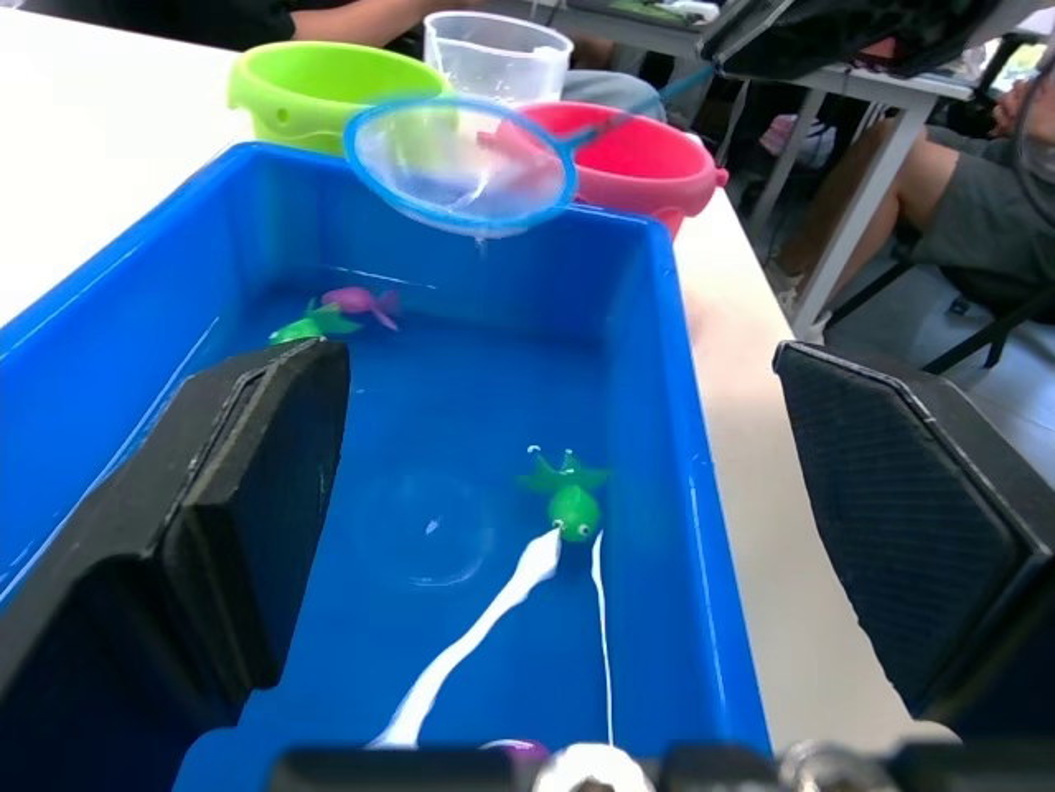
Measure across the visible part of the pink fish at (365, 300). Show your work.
Physical size ≈ 3.0 cm
Edges: (335, 290), (397, 312)
Size in the image = sqrt((397 - 335)^2 + (312 - 290)^2) = 66 px
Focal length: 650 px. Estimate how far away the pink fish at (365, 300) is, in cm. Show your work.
Distance = focal length * physical size / size in the image = 650 * 3.0 / 66 = 29.5 cm
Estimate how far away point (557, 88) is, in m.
0.433
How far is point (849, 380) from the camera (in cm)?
8.0
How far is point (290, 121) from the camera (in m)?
0.294
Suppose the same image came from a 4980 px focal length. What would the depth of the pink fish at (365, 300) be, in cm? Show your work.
Distance = focal length * physical size / size in the image = 4980 * 3.0 / 66 = 226.4 cm
